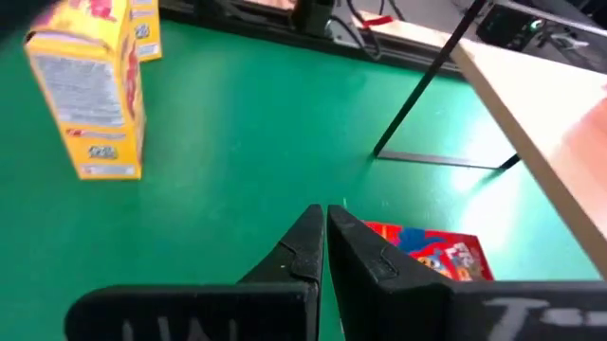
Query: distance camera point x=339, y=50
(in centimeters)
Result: 46.3
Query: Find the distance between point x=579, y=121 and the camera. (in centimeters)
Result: 21.4
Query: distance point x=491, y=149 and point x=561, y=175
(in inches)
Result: 11.6
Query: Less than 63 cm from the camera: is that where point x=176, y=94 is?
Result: Yep.
